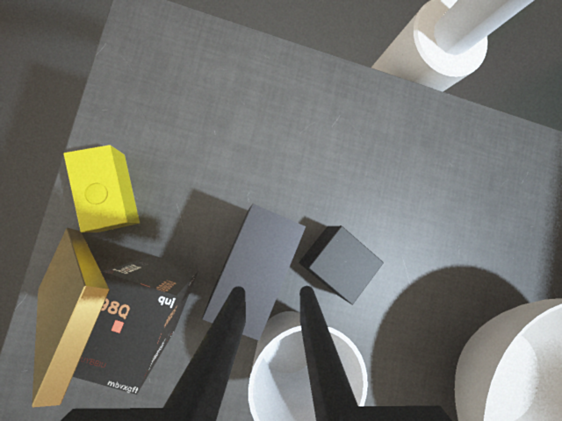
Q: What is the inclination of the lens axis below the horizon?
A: 80°
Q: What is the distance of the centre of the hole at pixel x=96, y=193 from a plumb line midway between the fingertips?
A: 0.14 m
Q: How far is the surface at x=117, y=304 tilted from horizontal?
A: 0°
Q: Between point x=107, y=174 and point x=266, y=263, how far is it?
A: 0.15 m
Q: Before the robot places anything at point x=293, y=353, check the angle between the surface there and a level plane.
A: 0°
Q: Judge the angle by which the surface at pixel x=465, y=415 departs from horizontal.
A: 70°
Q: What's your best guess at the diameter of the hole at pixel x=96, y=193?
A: 0.02 m
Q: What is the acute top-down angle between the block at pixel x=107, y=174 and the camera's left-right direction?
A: 77°
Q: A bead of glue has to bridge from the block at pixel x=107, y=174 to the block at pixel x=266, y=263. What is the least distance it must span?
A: 0.09 m
